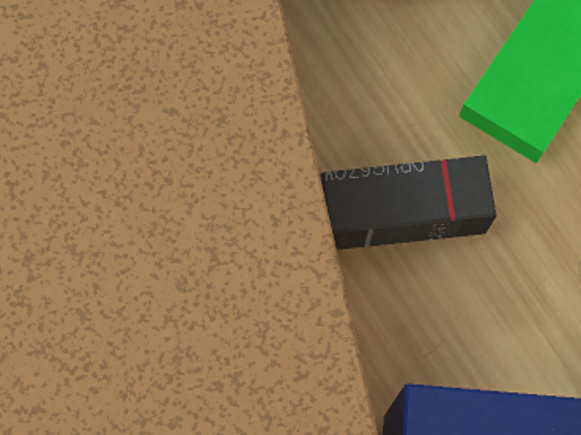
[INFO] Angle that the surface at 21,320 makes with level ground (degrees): 0 deg
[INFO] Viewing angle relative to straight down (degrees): 19 deg
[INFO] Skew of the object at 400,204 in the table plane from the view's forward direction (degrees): 82 deg
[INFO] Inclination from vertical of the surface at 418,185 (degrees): 90 deg
